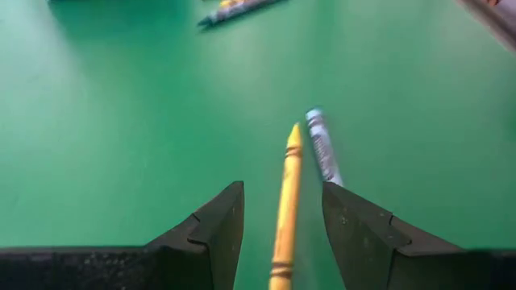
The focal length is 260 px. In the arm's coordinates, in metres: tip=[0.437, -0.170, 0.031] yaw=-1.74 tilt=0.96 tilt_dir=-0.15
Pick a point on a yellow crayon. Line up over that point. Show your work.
Yellow crayon: pixel (286, 202)
Going straight down, the gripper lands at: (282, 210)
Error right in the picture ≈ 0.002 m
Error up in the picture ≈ 0.004 m
Picture right, in the arm's axes = (cos(yaw), sin(yaw)) = (cos(-1.74), sin(-1.74)) = (-0.168, -0.986)
Picture up, in the arm's axes = (-sin(yaw), cos(yaw)) = (0.986, -0.168)
Move = error right × picture right + error up × picture up = 0.002 × (-0.168, -0.986) + 0.004 × (0.986, -0.168) = (0.004, -0.003) m
Goal = tip + move = (0.437, -0.170) + (0.004, -0.003) = (0.441, -0.173) m
Length of the move = √(0.004² + (-0.003)²) = 0.005 m
Lined up before the move (within 0.02 m)? 0.005 < 0.02, so yes
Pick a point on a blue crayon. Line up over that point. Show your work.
Blue crayon: pixel (322, 149)
Going straight down, the gripper lands at: (282, 210)
Error right in the picture ≈ 0.024 m
Error up in the picture ≈ 0.034 m
Picture right, in the arm's axes = (cos(yaw), sin(yaw)) = (cos(-1.74), sin(-1.74)) = (-0.168, -0.986)
Picture up, in the arm's axes = (-sin(yaw), cos(yaw)) = (0.986, -0.168)
Move = error right × picture right + error up × picture up = 0.024 × (-0.168, -0.986) + 0.034 × (0.986, -0.168) = (0.029, -0.029) m
Goal = tip + move = (0.437, -0.170) + (0.029, -0.029) = (0.466, -0.199) m
Length of the move = √(0.029² + (-0.029)²) = 0.041 m
Lined up before the move (within 0.02 m)? 0.041 ≥ 0.02, so no
